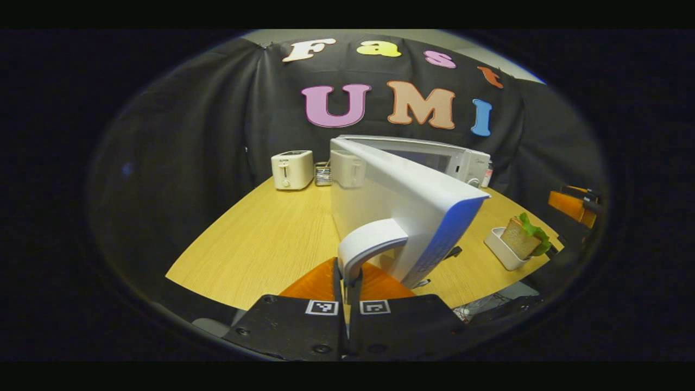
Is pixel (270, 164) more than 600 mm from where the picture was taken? Yep
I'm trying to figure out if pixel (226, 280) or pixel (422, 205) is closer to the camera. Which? Pixel (422, 205) is closer to the camera.
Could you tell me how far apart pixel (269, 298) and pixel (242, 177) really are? About 900 mm apart.
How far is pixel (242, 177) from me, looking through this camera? Looks like 793 mm.
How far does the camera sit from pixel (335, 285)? Its depth is about 100 mm.
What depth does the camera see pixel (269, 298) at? Around 73 mm.
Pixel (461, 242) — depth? Maybe 348 mm.
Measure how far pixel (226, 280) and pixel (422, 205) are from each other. roughly 336 mm
